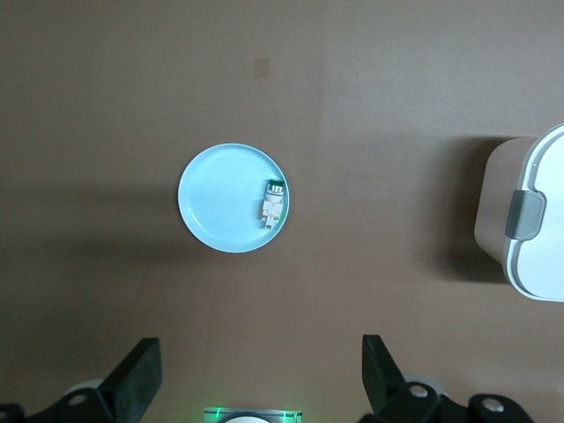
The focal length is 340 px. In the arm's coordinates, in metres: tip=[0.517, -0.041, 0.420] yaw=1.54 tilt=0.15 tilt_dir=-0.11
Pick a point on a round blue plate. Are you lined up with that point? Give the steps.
Round blue plate: pixel (222, 187)
Where the gripper would land: (281, 194)
Gap right in the picture ≈ -0.100 m
Gap up in the picture ≈ 0.009 m
Picture right, in the arm's axes = (cos(yaw), sin(yaw)) = (cos(1.54), sin(1.54)) = (0.031, 1.000)
Picture up, in the arm's axes = (-sin(yaw), cos(yaw)) = (-1.000, 0.031)
Move = gap right * picture right + gap up * picture up = -0.100 * (0.031, 1.000) + 0.009 * (-1.000, 0.031) = (-0.012, -0.100) m
New position = tip + move = (0.517, -0.041) + (-0.012, -0.100) = (0.505, -0.141) m
Distance to move = sqrt((-0.012)^2 + (-0.100)^2) = 0.101 m
Lined up (within 0.02 m)? 0.101 >= 0.02, so no
